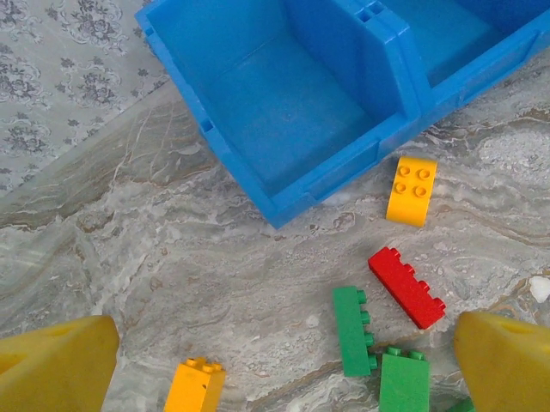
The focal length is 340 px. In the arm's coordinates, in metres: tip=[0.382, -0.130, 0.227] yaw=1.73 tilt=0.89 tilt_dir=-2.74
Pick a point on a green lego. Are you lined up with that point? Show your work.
Green lego: at (357, 364)
Where the gripper would land if it went straight down: (351, 344)
Gap right in the image ≈ 0.004 m
Gap up in the image ≈ -0.013 m
Image right, in the arm's axes = (cos(yaw), sin(yaw)) = (cos(1.73), sin(1.73)) = (-0.159, 0.987)
Image up, in the arm's axes = (-sin(yaw), cos(yaw)) = (-0.987, -0.159)
Move = gap right · image right + gap up · image up = 0.004 · (-0.159, 0.987) + (-0.013) · (-0.987, -0.159) = (0.012, 0.006) m
New position = tip + move = (0.382, -0.130) + (0.012, 0.006) = (0.394, -0.124) m
Distance to move = √(0.012² + 0.006²) = 0.013 m
Lined up (within 0.02 m)? 0.013 < 0.02, so yes
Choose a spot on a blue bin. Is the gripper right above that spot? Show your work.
Blue bin: at (302, 90)
Where the gripper would land if it went straight down: (351, 344)
Gap right in the image ≈ -0.034 m
Gap up in the image ≈ 0.262 m
Image right, in the arm's axes = (cos(yaw), sin(yaw)) = (cos(1.73), sin(1.73)) = (-0.159, 0.987)
Image up, in the arm's axes = (-sin(yaw), cos(yaw)) = (-0.987, -0.159)
Move = gap right · image right + gap up · image up = -0.034 · (-0.159, 0.987) + 0.262 · (-0.987, -0.159) = (-0.253, -0.075) m
New position = tip + move = (0.382, -0.130) + (-0.253, -0.075) = (0.129, -0.205) m
Distance to move = √((-0.253)² + (-0.075)²) = 0.264 m
Lined up (within 0.02 m)? 0.264 ≥ 0.02, so no
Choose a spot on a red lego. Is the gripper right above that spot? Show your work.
Red lego: at (396, 275)
Where the gripper would land if it went straight down: (351, 344)
Gap right in the image ≈ 0.038 m
Gap up in the image ≈ 0.050 m
Image right, in the arm's axes = (cos(yaw), sin(yaw)) = (cos(1.73), sin(1.73)) = (-0.159, 0.987)
Image up, in the arm's axes = (-sin(yaw), cos(yaw)) = (-0.987, -0.159)
Move = gap right · image right + gap up · image up = 0.038 · (-0.159, 0.987) + 0.050 · (-0.987, -0.159) = (-0.055, 0.030) m
New position = tip + move = (0.382, -0.130) + (-0.055, 0.030) = (0.327, -0.100) m
Distance to move = √((-0.055)² + 0.030²) = 0.063 m
Lined up (within 0.02 m)? 0.063 ≥ 0.02, so no
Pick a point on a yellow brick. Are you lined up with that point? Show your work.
Yellow brick: at (415, 175)
Where the gripper would land if it went straight down: (351, 344)
Gap right in the image ≈ 0.064 m
Gap up in the image ≈ 0.137 m
Image right, in the arm's axes = (cos(yaw), sin(yaw)) = (cos(1.73), sin(1.73)) = (-0.159, 0.987)
Image up, in the arm's axes = (-sin(yaw), cos(yaw)) = (-0.987, -0.159)
Move = gap right · image right + gap up · image up = 0.064 · (-0.159, 0.987) + 0.137 · (-0.987, -0.159) = (-0.145, 0.041) m
New position = tip + move = (0.382, -0.130) + (-0.145, 0.041) = (0.237, -0.089) m
Distance to move = √((-0.145)² + 0.041²) = 0.151 m
Lined up (within 0.02 m)? 0.151 ≥ 0.02, so no
